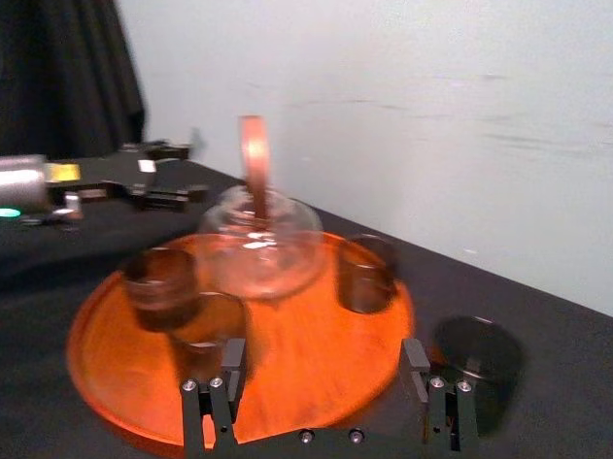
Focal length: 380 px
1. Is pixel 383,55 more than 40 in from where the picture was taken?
No.
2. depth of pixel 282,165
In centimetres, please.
The camera is 68.6 cm from pixel 282,165.
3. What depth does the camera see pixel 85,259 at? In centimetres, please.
About 50.6 cm.
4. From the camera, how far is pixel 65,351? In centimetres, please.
Looks like 35.5 cm.
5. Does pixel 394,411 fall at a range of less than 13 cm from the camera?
No.
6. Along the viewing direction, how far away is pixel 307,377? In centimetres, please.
It's 31.8 cm away.
